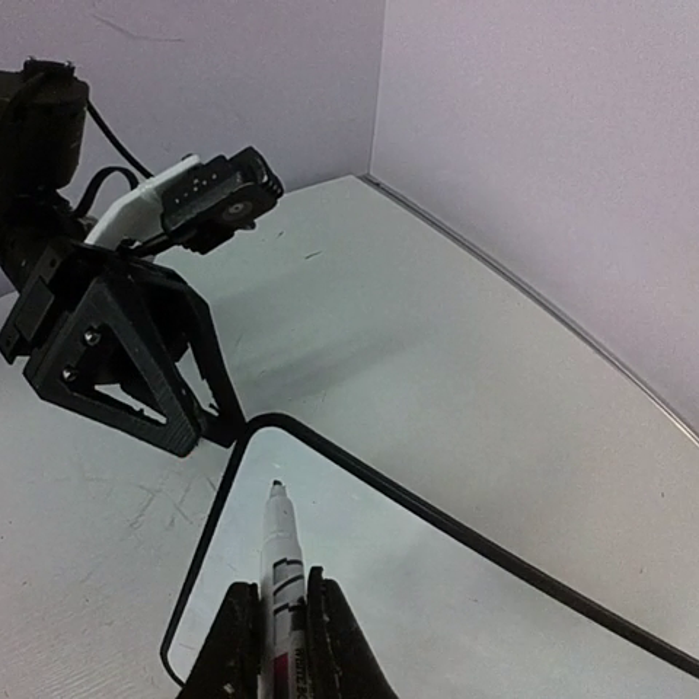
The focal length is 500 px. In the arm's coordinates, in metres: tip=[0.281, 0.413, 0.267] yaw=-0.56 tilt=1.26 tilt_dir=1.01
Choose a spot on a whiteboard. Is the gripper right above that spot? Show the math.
Whiteboard: pixel (455, 626)
Spot straight below the gripper: below the picture
Offset right in the picture: about 0.070 m
Offset up in the picture: about 0.014 m
Picture right, in the arm's axes = (cos(yaw), sin(yaw)) = (cos(-0.56), sin(-0.56)) = (0.847, -0.531)
Picture up, in the arm's axes = (-sin(yaw), cos(yaw)) = (0.531, 0.847)
Move = offset right * picture right + offset up * picture up = 0.070 * (0.847, -0.531) + 0.014 * (0.531, 0.847) = (0.067, -0.025) m
New position = tip + move = (0.281, 0.413) + (0.067, -0.025) = (0.348, 0.388) m
Length of the move = sqrt(0.067^2 + (-0.025)^2) = 0.072 m
Lined up (within 0.02 m)? 0.072 >= 0.02, so no
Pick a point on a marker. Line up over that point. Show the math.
Marker: pixel (286, 680)
Spot straight below the gripper: below the picture
Offset right in the picture: about -0.002 m
Offset up in the picture: about -0.020 m, ignoring height (the point only appears above the landing spot because of the viewpoint)
Picture right, in the arm's axes = (cos(yaw), sin(yaw)) = (cos(-0.56), sin(-0.56)) = (0.847, -0.531)
Picture up, in the arm's axes = (-sin(yaw), cos(yaw)) = (0.531, 0.847)
Move = offset right * picture right + offset up * picture up = -0.002 * (0.847, -0.531) + (-0.020) * (0.531, 0.847) = (-0.012, -0.016) m
New position = tip + move = (0.281, 0.413) + (-0.012, -0.016) = (0.269, 0.397) m
Length of the move = sqrt((-0.012)^2 + (-0.016)^2) = 0.02000 m
Lined up before moving (within 0.02 m)? 0.02000 >= 0.02, so no
